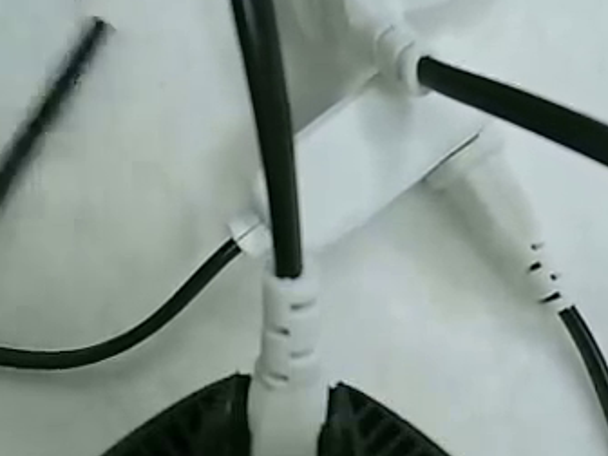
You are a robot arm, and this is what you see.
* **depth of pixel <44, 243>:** 18.8 cm
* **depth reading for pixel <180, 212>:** 18.5 cm
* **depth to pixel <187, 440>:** 11.8 cm
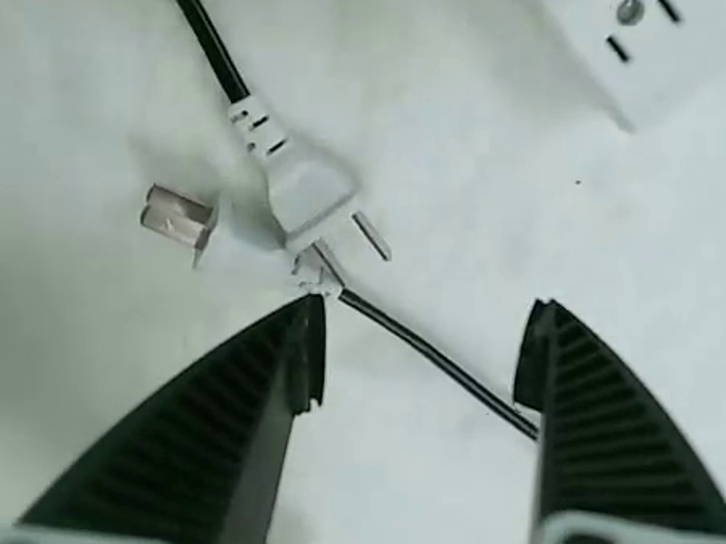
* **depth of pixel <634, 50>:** 14.1 cm
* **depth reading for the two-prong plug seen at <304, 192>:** 17.2 cm
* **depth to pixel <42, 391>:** 21.1 cm
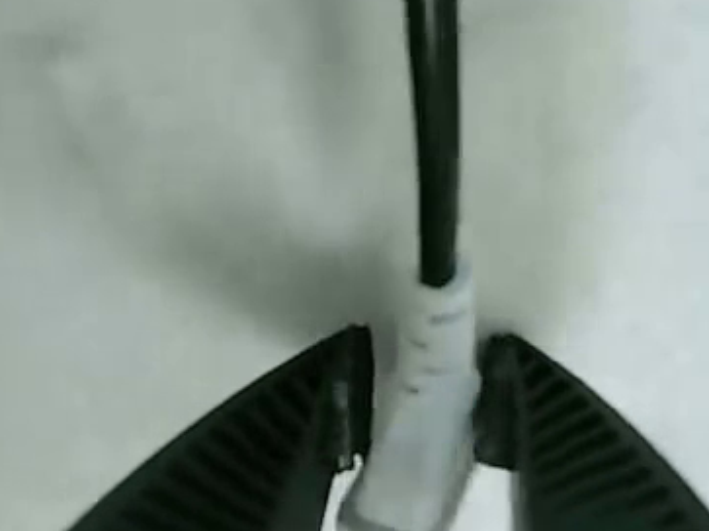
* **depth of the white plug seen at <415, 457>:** 12.7 cm
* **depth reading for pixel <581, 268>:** 12.2 cm
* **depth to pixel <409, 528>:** 13.0 cm
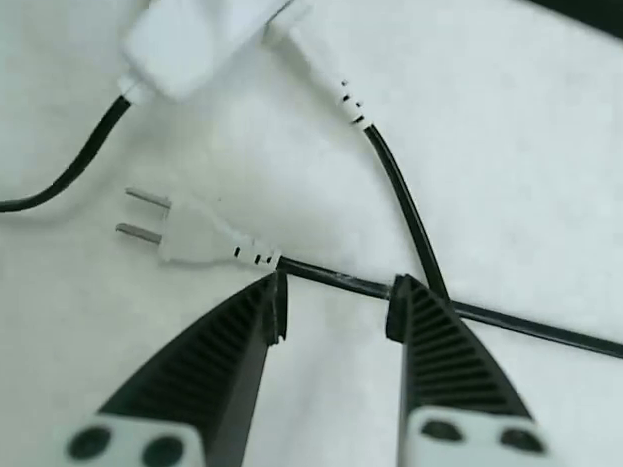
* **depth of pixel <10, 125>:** 14.5 cm
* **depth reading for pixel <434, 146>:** 13.8 cm
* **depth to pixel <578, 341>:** 14.4 cm
